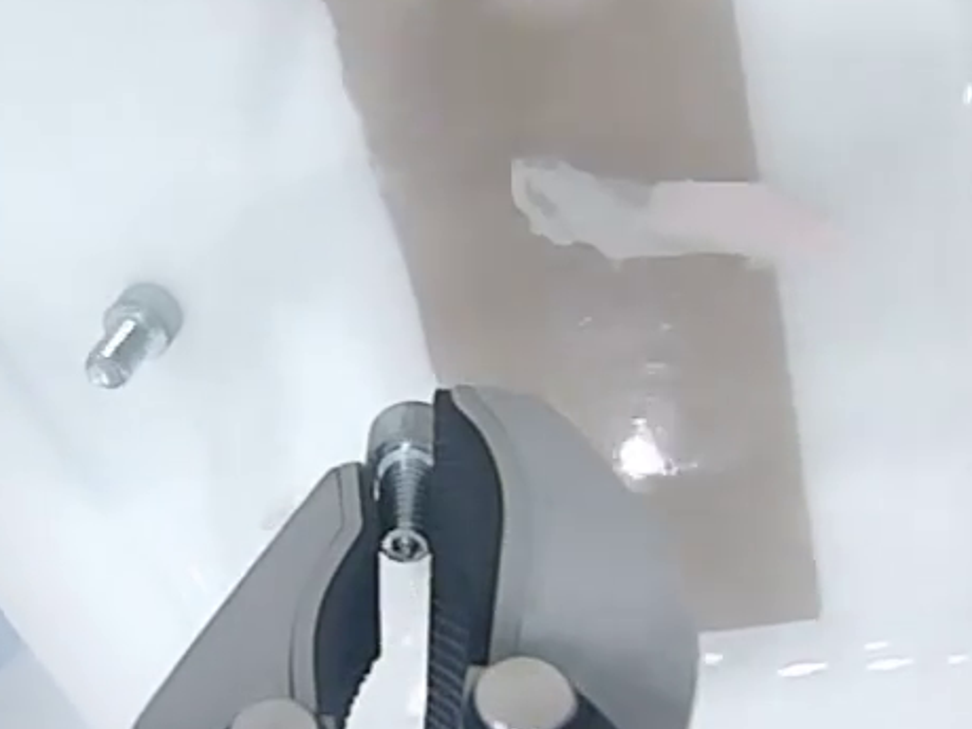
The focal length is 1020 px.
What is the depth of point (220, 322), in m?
0.190
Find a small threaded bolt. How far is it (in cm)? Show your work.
Location: (402, 442)
Edges: (399, 404), (399, 561)
Span in pixels = 561 - 404 = 157 px
Actual span ~ 2.0 cm
Depth = focal length * actual span / span in pixels = 1020 * 2.0 / 157 = 13.0 cm
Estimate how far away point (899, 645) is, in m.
0.213
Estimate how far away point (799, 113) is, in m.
0.155
